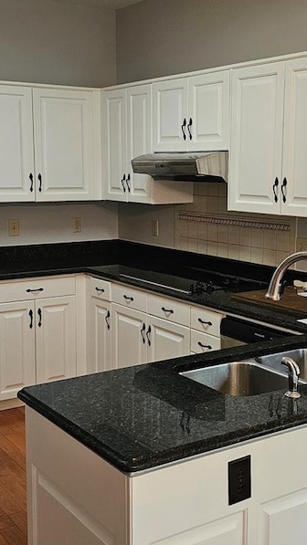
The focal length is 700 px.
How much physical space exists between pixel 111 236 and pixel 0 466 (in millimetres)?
2272

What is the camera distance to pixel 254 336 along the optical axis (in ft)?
10.9

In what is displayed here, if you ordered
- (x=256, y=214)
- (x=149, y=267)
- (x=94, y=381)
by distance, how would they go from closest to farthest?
1. (x=94, y=381)
2. (x=256, y=214)
3. (x=149, y=267)

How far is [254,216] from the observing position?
13.6ft

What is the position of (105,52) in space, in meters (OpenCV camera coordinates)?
(-0.36, -1.67, 5.33)

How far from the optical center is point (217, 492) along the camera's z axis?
179 cm

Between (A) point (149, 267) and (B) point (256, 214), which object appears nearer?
(B) point (256, 214)

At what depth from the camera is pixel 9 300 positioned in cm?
452

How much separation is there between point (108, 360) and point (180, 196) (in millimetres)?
1181

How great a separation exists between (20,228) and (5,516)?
2354mm

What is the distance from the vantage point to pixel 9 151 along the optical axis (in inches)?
181

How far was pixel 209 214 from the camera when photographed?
4525 mm

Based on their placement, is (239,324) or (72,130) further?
(72,130)

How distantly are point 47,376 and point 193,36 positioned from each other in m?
2.43

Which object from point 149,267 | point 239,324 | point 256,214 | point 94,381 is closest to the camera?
point 94,381

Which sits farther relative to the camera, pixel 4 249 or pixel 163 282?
pixel 4 249

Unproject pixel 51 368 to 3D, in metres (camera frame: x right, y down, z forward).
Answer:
(-0.68, 0.64, 4.75)

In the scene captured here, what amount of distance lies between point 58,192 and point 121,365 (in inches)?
49.8

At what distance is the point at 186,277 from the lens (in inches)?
174

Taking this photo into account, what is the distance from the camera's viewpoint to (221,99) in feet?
12.5

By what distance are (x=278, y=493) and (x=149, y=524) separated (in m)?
0.41

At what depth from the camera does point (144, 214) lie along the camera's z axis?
522cm

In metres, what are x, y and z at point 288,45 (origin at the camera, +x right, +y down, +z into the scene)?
(0.73, -1.24, 3.81)
